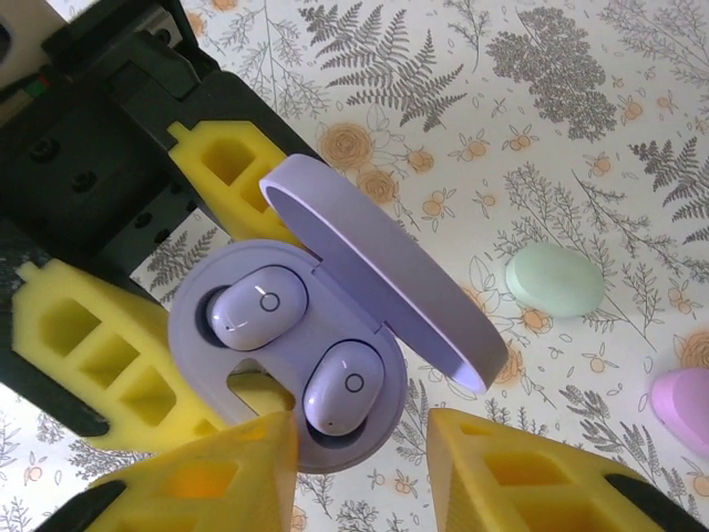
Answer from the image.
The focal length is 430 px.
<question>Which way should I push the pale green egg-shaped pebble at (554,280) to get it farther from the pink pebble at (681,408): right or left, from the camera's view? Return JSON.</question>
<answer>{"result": "left"}</answer>
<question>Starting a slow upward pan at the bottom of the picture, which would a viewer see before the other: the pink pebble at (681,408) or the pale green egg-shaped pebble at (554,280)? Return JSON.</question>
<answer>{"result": "the pink pebble"}</answer>
